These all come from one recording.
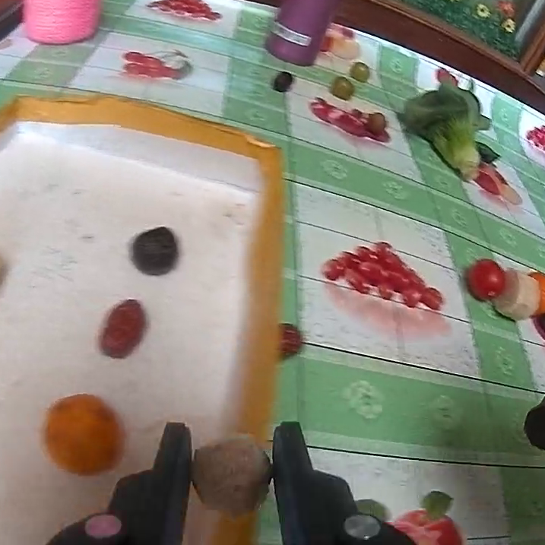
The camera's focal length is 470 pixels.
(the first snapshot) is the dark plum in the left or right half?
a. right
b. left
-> b. left
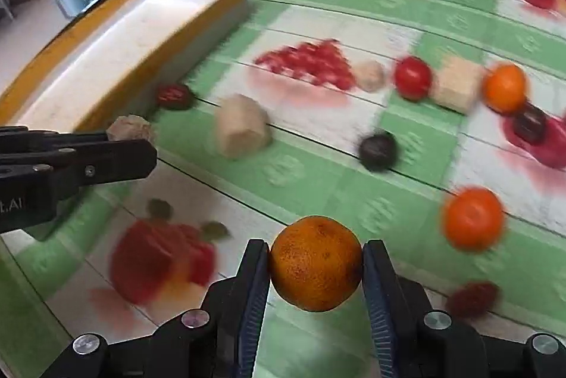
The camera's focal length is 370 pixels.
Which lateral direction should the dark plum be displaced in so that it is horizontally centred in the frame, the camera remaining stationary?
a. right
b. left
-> b. left
